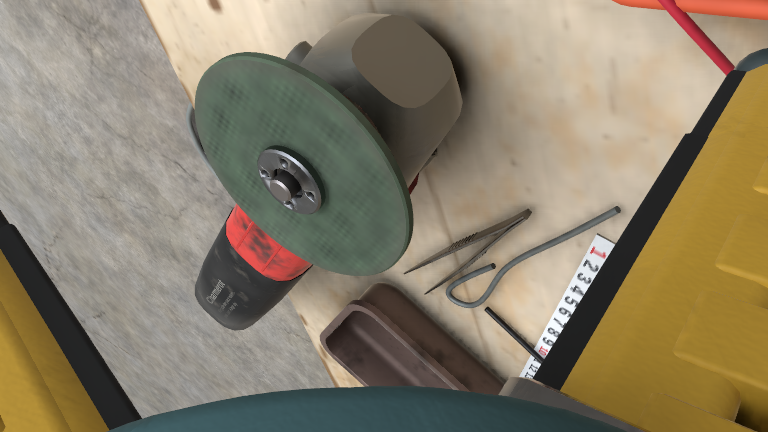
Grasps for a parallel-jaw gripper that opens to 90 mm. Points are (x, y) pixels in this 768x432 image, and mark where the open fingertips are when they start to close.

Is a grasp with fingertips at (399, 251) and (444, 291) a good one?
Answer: No

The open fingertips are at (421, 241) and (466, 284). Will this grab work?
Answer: Yes

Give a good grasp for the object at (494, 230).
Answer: [[414, 227], [480, 294]]

